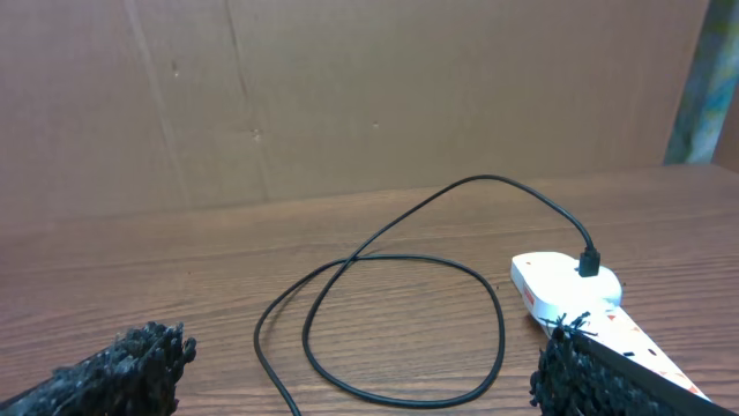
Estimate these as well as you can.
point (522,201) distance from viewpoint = 54.7cm
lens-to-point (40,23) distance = 53.3cm
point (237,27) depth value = 53.3cm
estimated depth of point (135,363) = 7.5cm
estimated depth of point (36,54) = 54.9cm
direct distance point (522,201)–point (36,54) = 74.8cm
